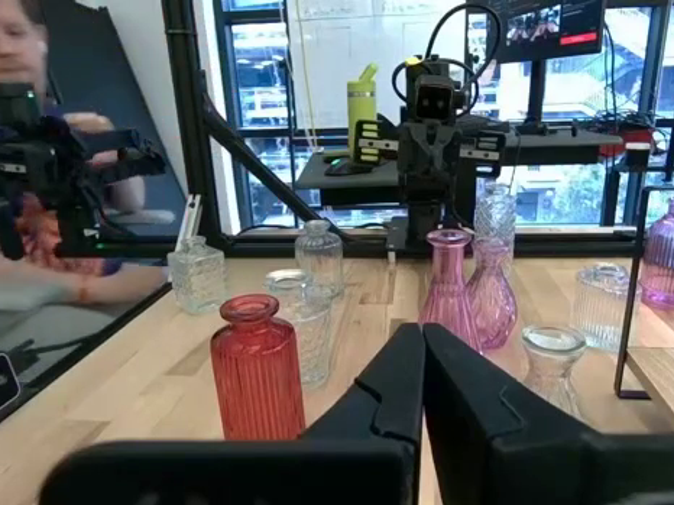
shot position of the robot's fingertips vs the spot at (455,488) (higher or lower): higher
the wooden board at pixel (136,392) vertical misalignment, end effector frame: 21 centimeters down
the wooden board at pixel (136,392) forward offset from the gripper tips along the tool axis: 26 centimeters
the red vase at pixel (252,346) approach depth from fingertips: 14 centimeters
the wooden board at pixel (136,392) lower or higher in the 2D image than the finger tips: lower
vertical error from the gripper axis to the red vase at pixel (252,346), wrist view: 9 centimeters down
